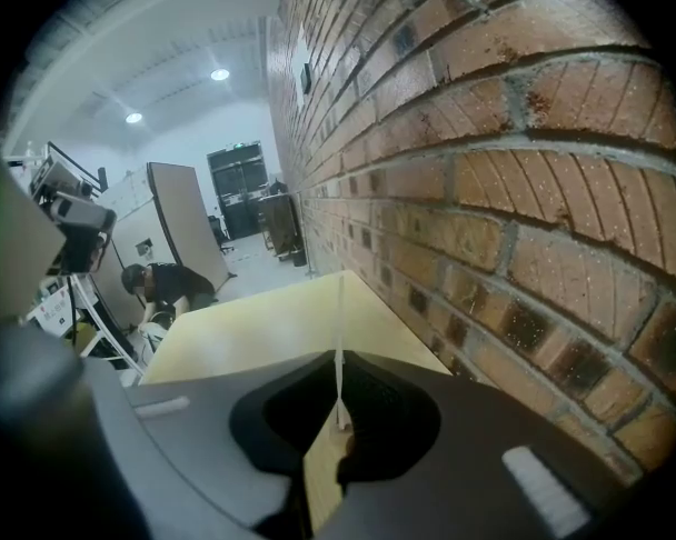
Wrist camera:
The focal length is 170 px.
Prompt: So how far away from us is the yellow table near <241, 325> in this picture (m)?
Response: Approx. 0.374 meters

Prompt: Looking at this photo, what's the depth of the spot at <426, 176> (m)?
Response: Approx. 0.166 meters

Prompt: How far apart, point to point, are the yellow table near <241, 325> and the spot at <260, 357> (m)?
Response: Approx. 0.131 meters

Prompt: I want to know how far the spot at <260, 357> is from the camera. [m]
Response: Approx. 0.285 meters

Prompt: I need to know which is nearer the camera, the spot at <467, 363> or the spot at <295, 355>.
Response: The spot at <467, 363>

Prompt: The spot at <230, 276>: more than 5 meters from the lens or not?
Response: No

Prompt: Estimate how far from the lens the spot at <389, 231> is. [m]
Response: Approx. 0.281 meters

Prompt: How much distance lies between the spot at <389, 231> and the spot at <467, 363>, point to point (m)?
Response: Approx. 0.235 meters

